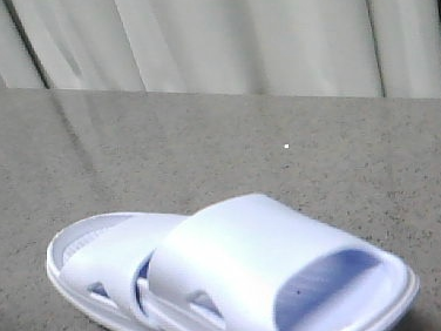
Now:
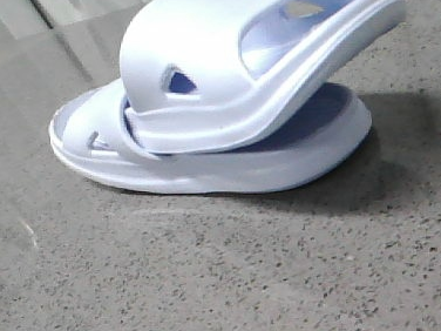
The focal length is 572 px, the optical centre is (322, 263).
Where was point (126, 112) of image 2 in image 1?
[138, 281]
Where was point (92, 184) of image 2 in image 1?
[81, 315]
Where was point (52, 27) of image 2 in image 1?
[47, 86]
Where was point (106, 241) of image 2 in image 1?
out of view
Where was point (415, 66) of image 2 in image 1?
hidden
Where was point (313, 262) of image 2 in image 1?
out of view
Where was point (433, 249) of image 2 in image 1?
out of view
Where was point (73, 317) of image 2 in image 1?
out of view
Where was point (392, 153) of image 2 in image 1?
out of view
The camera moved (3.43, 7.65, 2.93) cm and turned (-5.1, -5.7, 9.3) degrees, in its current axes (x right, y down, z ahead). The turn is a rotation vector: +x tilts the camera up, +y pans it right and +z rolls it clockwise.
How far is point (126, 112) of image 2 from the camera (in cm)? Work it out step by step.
Same point in image 1: (138, 281)
Lens distortion: small
With the camera's turn undone = (138, 281) rotated by (5.1, 5.7, -9.3) degrees = (200, 255)
Shift in y = 255 - 112 = 143 px
Pixels from centre = 255 - 263 = -8 px
Depth = (focal length × move down - pixels from centre × move ahead) / shift = (572 × 7.65 - (-8) × 2.93) / 143 = (4375.8 - (-23.44)) / 143 = 4399.24 / 143 = 30.8 cm
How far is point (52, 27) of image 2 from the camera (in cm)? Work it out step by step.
Same point in image 1: (47, 86)
Lens distortion: small
With the camera's turn undone = (47, 86) rotated by (5.1, 5.7, -9.3) degrees = (79, 80)
Shift in y = 80 - 27 = 53 px
Pixels from centre = 80 - 263 = -183 px
Depth = (focal length × move down - pixels from centre × move ahead) / shift = (572 × 7.65 - (-183) × 2.93) / 53 = (4375.8 - (-536.19)) / 53 = 4911.99 / 53 = 92.7 cm
